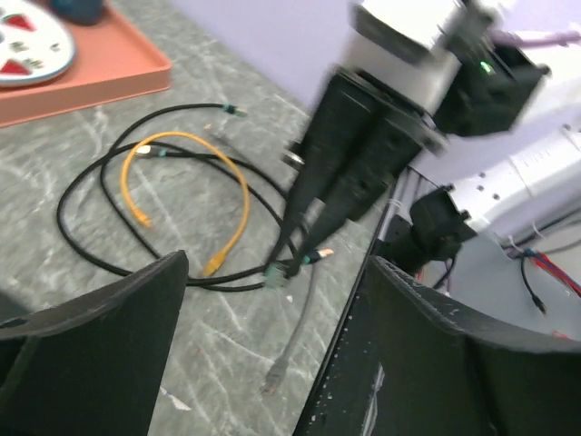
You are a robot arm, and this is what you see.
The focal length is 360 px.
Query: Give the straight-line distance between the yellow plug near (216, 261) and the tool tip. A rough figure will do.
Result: 302 mm.
